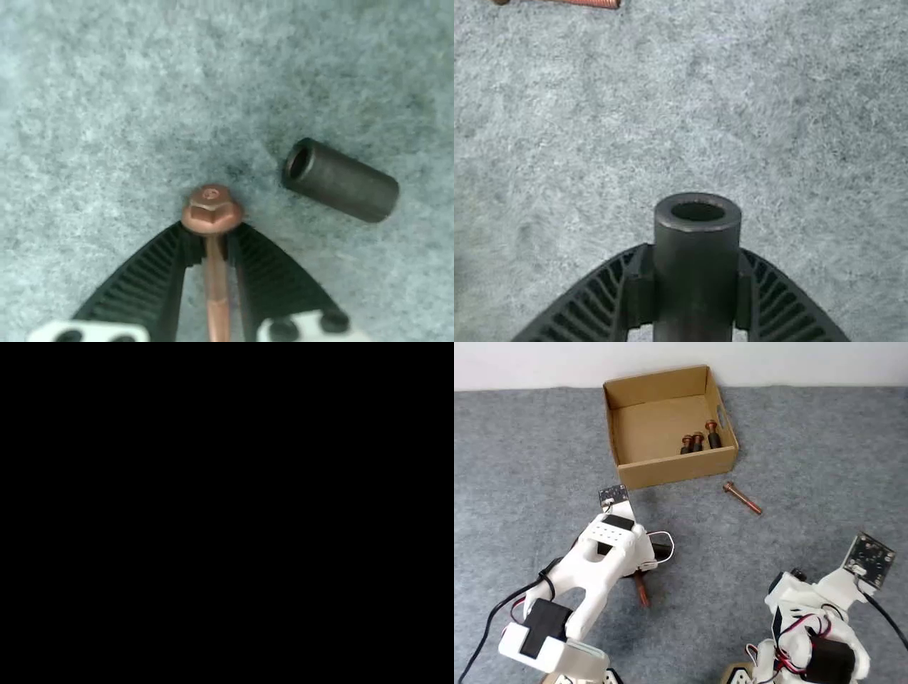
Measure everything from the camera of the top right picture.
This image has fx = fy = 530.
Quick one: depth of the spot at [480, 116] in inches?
11.2
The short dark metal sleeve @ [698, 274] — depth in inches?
4.6
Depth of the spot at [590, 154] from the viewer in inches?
10.3
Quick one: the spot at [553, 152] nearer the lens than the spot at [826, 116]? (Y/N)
N
